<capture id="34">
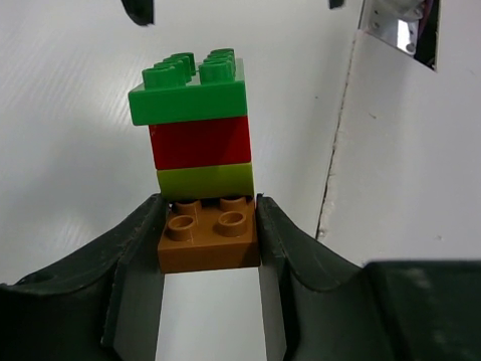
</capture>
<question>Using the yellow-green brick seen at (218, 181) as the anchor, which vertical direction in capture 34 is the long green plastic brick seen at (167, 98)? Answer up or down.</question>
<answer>up</answer>
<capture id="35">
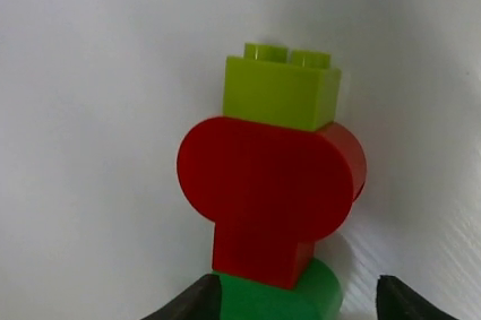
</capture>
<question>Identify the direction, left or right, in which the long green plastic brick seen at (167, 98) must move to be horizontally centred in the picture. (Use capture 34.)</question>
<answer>right</answer>
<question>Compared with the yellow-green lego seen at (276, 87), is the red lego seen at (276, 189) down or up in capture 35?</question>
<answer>down</answer>
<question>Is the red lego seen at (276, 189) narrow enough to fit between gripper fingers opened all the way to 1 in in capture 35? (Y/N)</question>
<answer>N</answer>
